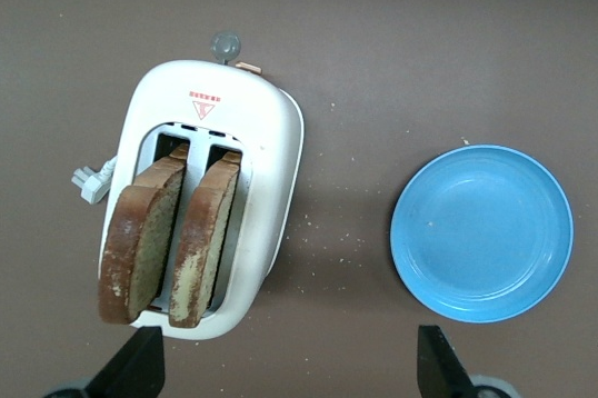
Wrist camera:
From the look of it, the bread slice at (136, 249) is 26.0 centimetres from the camera.
Measured at the fingertips, my distance to the blue plate at (482, 230) is 37.4 centimetres.
With the gripper as reference, the bread slice at (136, 249) sits to the left.
